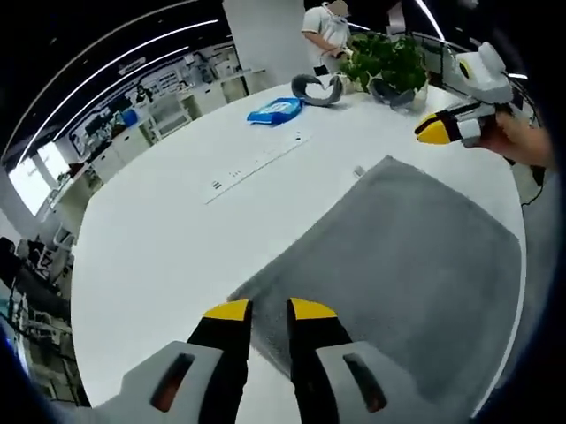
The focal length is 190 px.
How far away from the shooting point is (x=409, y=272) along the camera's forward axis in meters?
0.163

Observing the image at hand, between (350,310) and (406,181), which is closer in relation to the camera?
(350,310)

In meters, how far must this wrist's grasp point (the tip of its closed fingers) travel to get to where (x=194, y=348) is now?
0.076

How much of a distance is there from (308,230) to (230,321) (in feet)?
0.546

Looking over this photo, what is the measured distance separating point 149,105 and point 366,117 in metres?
2.732

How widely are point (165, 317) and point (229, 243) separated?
0.444 feet

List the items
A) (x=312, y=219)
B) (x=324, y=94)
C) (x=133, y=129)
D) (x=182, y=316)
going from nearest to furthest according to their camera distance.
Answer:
(x=182, y=316)
(x=312, y=219)
(x=324, y=94)
(x=133, y=129)

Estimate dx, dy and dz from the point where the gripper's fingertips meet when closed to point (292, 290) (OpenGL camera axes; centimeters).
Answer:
(2.0, -2.8, -6.0)

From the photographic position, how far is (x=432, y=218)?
196 mm

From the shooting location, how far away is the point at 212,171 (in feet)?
1.212

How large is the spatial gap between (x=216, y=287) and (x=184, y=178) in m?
0.279

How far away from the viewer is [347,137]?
36.5 cm

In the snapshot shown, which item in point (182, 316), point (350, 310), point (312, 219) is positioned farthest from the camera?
point (312, 219)

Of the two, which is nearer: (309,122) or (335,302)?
(335,302)

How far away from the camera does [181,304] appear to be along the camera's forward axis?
7.57 inches

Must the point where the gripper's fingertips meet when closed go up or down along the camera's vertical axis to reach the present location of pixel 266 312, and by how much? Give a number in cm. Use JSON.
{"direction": "down", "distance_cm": 4.9}

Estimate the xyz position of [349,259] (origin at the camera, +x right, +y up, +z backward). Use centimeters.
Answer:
(8.2, -4.9, -19.3)

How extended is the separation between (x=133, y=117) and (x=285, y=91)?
278.4 cm

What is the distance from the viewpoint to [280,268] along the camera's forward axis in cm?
20.3

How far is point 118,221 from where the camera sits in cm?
34.5

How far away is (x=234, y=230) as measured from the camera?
0.833 feet

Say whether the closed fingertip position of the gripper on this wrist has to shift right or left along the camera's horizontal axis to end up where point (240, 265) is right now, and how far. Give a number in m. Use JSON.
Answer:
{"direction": "left", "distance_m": 0.040}

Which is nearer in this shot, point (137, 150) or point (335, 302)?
point (335, 302)

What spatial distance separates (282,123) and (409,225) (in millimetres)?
409

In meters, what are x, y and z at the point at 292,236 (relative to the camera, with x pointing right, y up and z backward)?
(0.020, -0.026, -0.231)

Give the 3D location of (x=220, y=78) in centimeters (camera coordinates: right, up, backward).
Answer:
(-91.8, 227.8, -240.5)

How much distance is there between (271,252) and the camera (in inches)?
8.71
